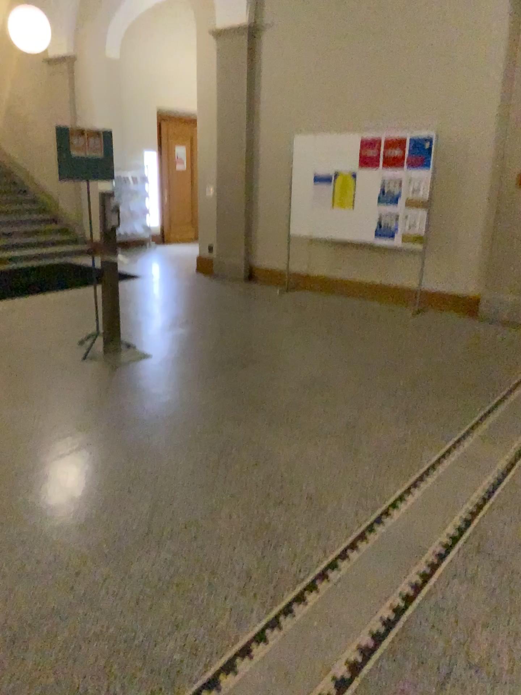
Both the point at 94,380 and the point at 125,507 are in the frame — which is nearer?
the point at 125,507

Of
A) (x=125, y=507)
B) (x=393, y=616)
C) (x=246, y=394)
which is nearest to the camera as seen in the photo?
(x=393, y=616)

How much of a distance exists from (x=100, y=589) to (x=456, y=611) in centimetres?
134

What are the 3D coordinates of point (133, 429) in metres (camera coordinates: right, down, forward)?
(-0.79, 0.56, 3.62)

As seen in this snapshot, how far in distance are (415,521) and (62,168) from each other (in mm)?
3696

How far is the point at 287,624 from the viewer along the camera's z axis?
2059 millimetres

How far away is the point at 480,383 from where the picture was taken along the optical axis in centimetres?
460

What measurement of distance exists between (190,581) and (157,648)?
351 mm

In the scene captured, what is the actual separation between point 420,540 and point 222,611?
976 millimetres

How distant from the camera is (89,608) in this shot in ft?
6.92

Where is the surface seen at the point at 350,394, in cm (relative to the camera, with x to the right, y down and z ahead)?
(68, 40, 431)

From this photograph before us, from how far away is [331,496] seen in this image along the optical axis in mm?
2916

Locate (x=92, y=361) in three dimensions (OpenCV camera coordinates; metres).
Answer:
(-1.39, 0.18, 4.82)

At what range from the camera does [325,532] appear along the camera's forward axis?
2625mm

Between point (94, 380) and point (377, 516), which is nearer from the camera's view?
point (377, 516)

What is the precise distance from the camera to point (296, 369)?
189 inches

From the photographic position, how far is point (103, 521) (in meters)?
2.64

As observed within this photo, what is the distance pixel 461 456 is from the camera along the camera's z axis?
3357mm

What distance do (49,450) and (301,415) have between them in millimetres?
1606

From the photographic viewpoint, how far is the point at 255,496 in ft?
9.49

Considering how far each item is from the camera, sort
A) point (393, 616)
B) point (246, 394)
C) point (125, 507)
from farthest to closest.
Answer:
1. point (246, 394)
2. point (125, 507)
3. point (393, 616)

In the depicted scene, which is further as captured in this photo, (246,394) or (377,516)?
(246,394)

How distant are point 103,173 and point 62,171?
313mm
